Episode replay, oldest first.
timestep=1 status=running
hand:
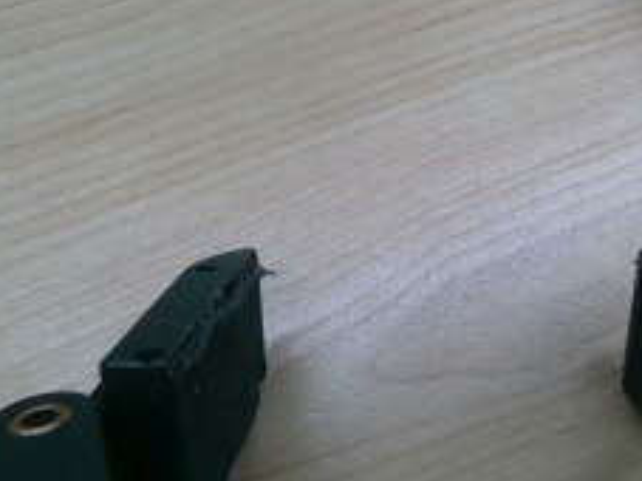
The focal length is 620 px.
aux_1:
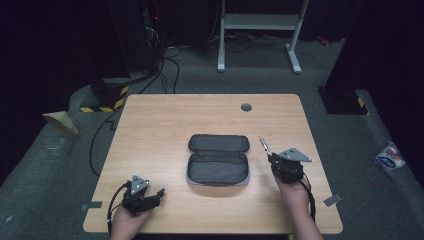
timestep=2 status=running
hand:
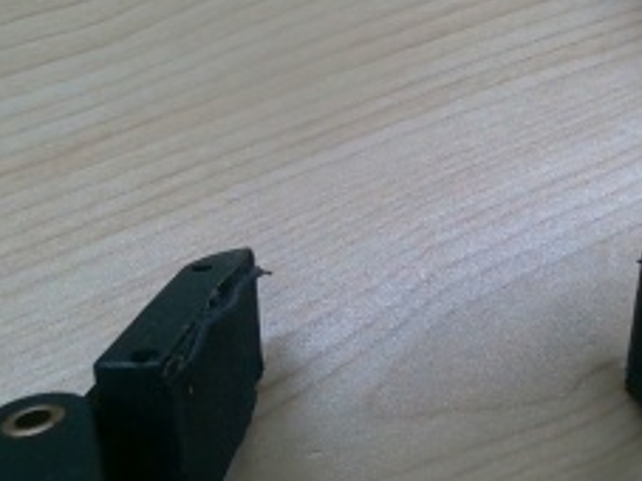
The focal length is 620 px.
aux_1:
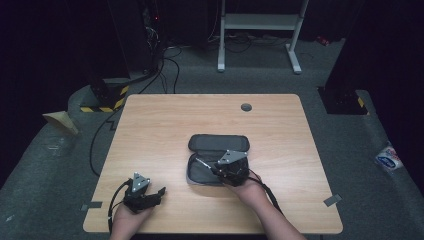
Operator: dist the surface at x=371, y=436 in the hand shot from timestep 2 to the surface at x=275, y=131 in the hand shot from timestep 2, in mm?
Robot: 70 mm.
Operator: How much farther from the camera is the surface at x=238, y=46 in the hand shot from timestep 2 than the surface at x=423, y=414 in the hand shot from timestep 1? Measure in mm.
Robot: 49 mm.
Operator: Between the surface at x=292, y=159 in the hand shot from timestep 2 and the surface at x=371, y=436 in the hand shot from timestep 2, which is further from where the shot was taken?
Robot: The surface at x=292, y=159 in the hand shot from timestep 2.
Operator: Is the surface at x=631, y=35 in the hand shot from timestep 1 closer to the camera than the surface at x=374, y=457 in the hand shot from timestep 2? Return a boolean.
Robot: False
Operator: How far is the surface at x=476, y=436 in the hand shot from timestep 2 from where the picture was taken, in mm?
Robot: 101 mm.
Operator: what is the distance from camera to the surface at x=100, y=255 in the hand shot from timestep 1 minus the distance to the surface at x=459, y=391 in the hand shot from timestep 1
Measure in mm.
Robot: 20 mm.
